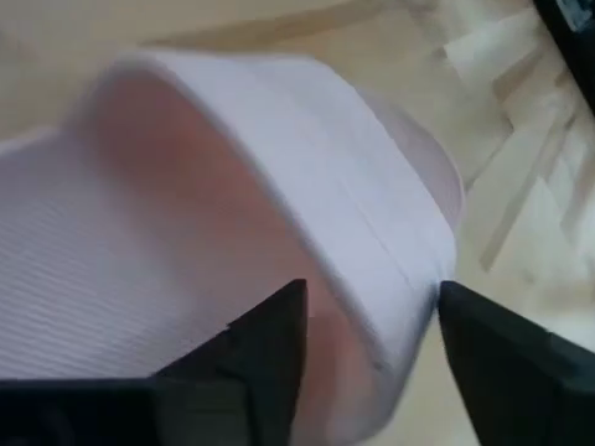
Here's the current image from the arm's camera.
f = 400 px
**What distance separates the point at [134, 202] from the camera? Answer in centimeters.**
12.5 cm

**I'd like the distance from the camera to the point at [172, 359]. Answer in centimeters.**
11.7 cm

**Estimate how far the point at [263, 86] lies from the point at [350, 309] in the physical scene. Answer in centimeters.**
6.7 cm

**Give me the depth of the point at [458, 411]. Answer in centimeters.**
19.4 cm

